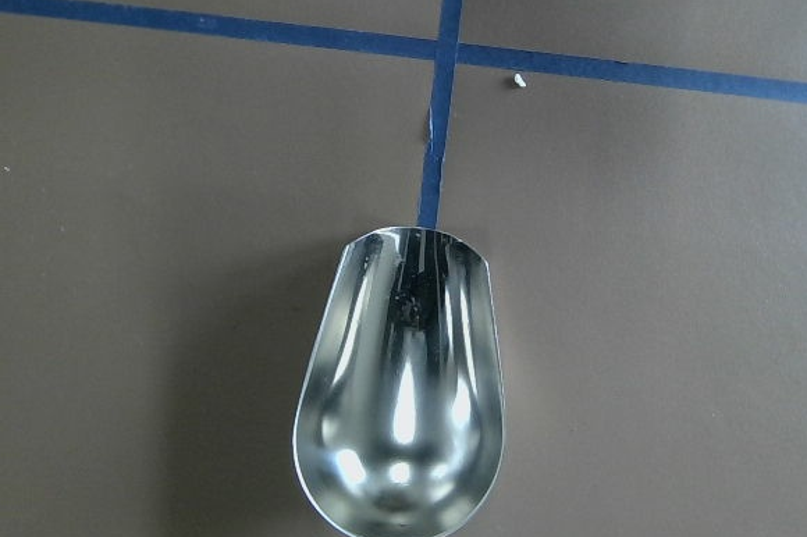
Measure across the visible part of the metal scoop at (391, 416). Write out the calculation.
Physical size ≈ 9.7 cm
Opposite edges: (303, 394), (502, 444)
Size in pixels = √((502 − 303)² + (444 − 394)²) = 205 px
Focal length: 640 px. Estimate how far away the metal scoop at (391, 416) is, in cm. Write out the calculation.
Distance from the camera = focal length × physical size / size in pixels = 640 × 9.7 / 205 = 30.3 cm
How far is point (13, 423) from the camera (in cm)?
33.6
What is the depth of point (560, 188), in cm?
33.1
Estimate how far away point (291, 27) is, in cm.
32.3
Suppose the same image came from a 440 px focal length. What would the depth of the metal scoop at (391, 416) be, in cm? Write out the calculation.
Distance from the camera = focal length × physical size / size in pixels = 440 × 9.7 / 205 = 20.8 cm
